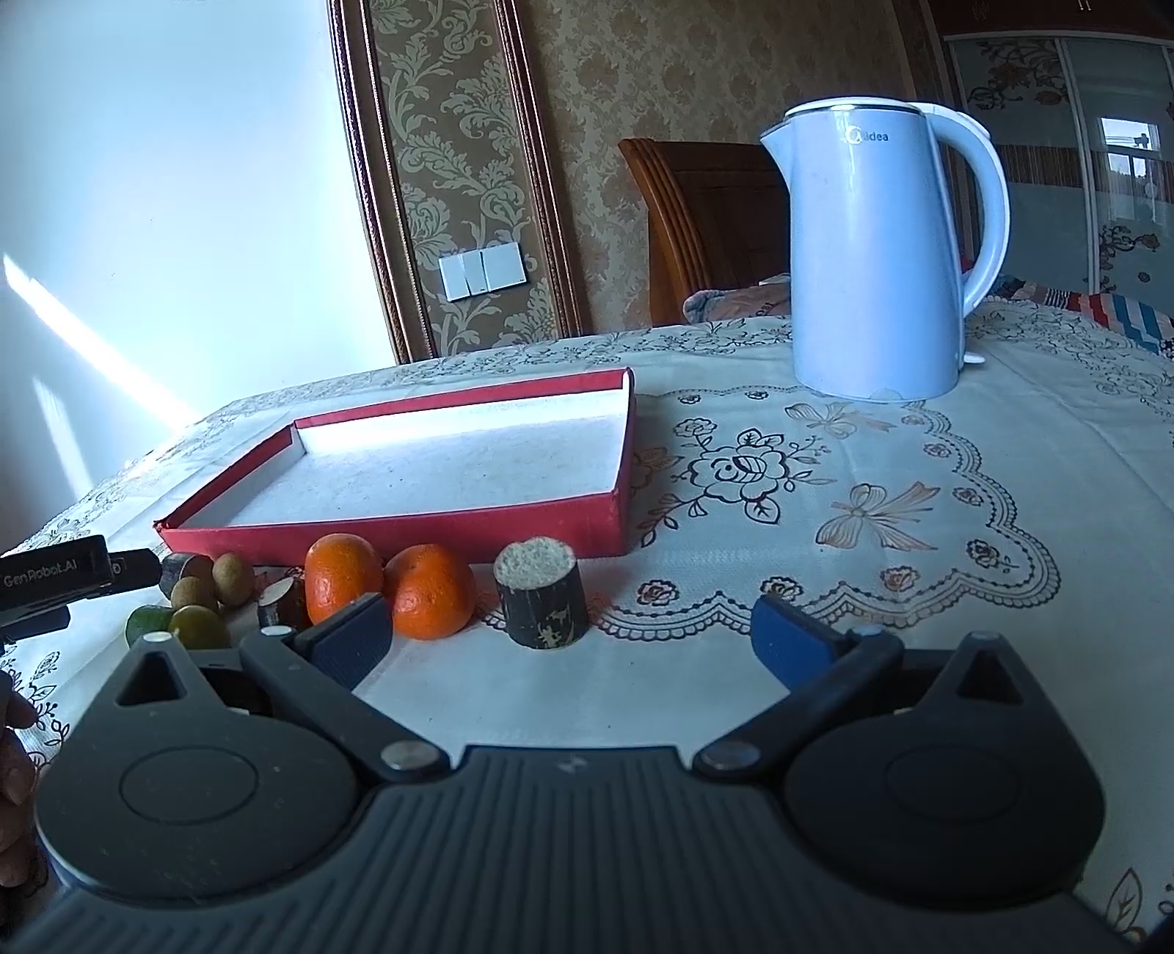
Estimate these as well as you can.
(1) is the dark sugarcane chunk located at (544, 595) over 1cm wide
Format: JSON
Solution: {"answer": true}
